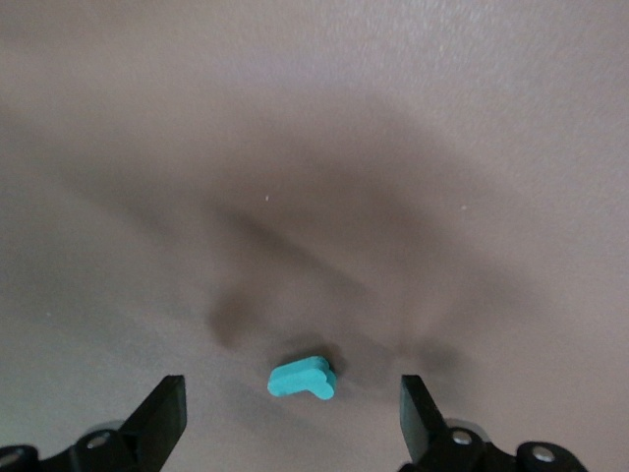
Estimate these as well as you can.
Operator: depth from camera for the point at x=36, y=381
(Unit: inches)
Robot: 6.7 inches
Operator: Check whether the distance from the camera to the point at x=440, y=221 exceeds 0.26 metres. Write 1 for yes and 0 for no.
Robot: 0
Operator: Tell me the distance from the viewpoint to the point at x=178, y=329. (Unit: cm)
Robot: 15.4 centimetres
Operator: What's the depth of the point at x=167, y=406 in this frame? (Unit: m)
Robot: 0.132 metres
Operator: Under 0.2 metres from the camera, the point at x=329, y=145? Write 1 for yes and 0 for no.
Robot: 1
